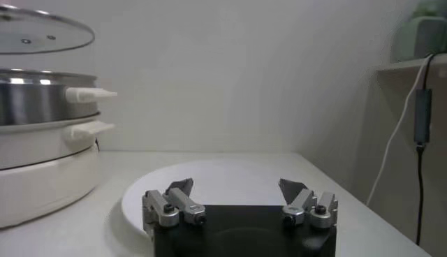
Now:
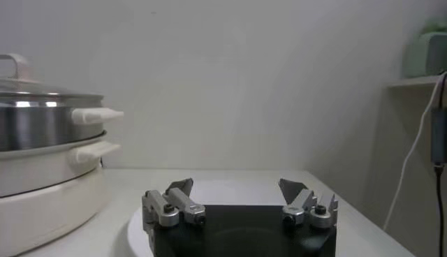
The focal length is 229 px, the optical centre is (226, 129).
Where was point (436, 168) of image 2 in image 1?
[418, 148]
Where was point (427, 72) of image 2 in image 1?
[415, 56]
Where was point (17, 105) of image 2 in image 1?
[12, 81]
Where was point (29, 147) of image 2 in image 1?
[25, 123]
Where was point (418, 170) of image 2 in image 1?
[403, 151]
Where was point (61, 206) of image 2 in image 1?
[58, 181]
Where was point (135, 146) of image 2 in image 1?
[130, 129]
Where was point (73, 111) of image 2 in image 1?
[67, 89]
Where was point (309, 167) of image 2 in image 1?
[299, 149]
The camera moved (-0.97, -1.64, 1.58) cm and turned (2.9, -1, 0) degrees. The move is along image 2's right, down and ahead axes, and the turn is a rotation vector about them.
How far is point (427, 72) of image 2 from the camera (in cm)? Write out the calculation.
In image 1: (415, 56)
Lens distortion: small
With the camera's turn undone = (415, 56) rotated by (-2.9, 1, 0) degrees = (419, 68)
Shift in x = 419 - 427 = -8 px, too small to triangulate
Estimated depth ~ 62.5 cm
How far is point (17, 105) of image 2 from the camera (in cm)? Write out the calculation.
In image 1: (12, 81)
Lens distortion: small
With the camera's turn undone = (12, 81) rotated by (-2.9, 1, 0) degrees = (21, 94)
Shift in y = 94 - 105 = -11 px
Pixels from centre = 94 - 129 = -35 px
Depth = (focal length * move down - pixels from centre * move ahead) / shift = (229 * (-1.64) - (-35) * 1.58) / (-11) = (-375.56 - (-55.3)) / (-11) = -320.26 / (-11) = 29.1 cm
